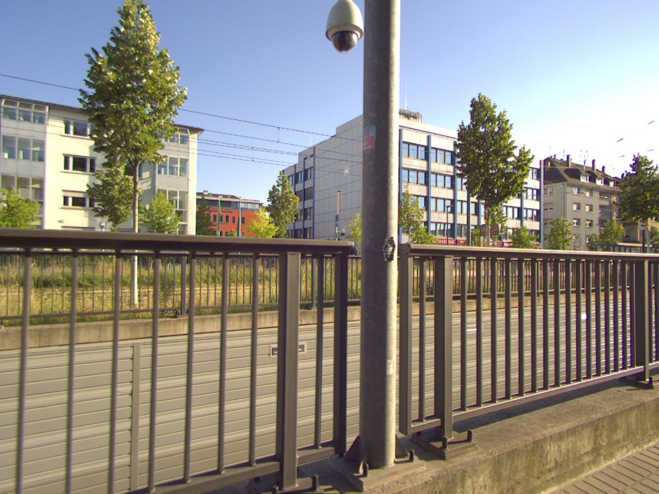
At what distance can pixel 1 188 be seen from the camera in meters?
27.7

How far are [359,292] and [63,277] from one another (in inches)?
491

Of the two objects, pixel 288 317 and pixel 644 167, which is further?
pixel 644 167

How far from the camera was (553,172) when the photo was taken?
77359mm

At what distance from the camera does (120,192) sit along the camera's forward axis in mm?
19585

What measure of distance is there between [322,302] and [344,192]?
152 feet

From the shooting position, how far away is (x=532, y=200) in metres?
68.9

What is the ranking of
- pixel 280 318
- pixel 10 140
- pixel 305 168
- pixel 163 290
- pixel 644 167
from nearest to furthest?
pixel 280 318
pixel 163 290
pixel 644 167
pixel 10 140
pixel 305 168

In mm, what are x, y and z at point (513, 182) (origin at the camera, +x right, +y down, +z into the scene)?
(5478, -1831, 12345)

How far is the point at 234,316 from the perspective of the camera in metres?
6.83

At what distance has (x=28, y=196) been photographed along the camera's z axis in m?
28.7

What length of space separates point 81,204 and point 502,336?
36097mm

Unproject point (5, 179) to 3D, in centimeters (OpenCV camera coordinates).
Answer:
(-2623, -527, 3192)

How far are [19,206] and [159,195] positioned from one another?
9611 mm

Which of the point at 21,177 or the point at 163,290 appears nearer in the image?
the point at 163,290

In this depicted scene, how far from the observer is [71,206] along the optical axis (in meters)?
34.3

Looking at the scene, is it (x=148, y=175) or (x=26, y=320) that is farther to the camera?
(x=148, y=175)

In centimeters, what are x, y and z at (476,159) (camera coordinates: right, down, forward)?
(486, -277, 1362)

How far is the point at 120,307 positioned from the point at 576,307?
19.5 ft

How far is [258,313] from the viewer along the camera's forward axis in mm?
7030

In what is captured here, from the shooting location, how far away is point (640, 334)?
3.40 metres

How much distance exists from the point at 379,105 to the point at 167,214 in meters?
40.1

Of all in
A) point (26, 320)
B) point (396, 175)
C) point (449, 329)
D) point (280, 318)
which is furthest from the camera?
point (449, 329)
